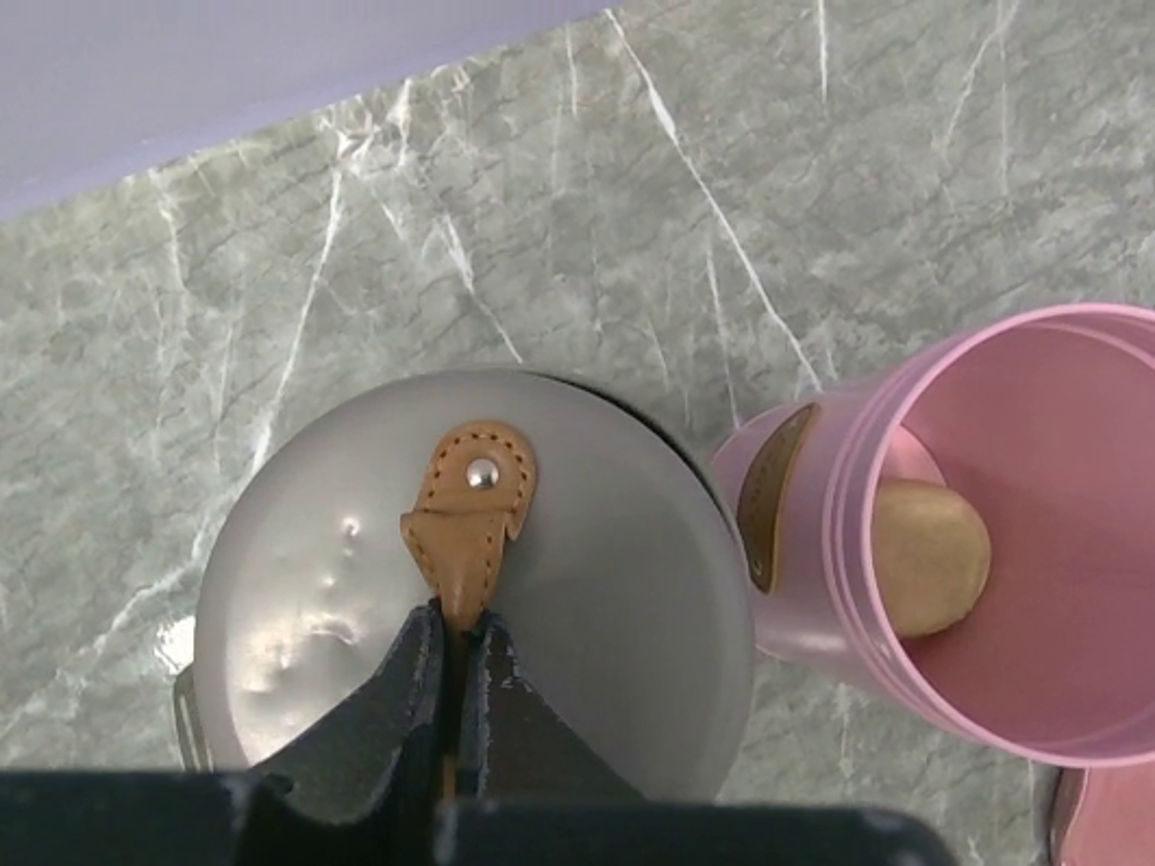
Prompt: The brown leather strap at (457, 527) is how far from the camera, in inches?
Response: Roughly 5.6 in

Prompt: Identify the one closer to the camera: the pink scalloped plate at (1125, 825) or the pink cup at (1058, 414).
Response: The pink cup

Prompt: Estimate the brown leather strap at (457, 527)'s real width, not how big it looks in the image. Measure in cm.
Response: Roughly 1.8 cm

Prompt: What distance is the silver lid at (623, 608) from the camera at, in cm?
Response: Roughly 15.2 cm

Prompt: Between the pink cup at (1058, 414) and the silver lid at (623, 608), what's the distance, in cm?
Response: Roughly 16.9 cm

